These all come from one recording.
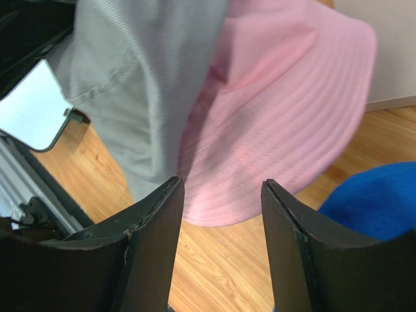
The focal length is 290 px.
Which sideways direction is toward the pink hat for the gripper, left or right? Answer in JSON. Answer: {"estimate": "right"}
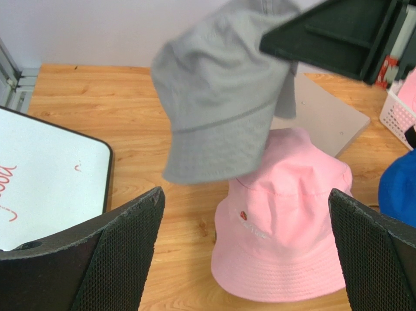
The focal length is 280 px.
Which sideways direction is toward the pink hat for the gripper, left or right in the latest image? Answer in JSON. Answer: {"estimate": "right"}
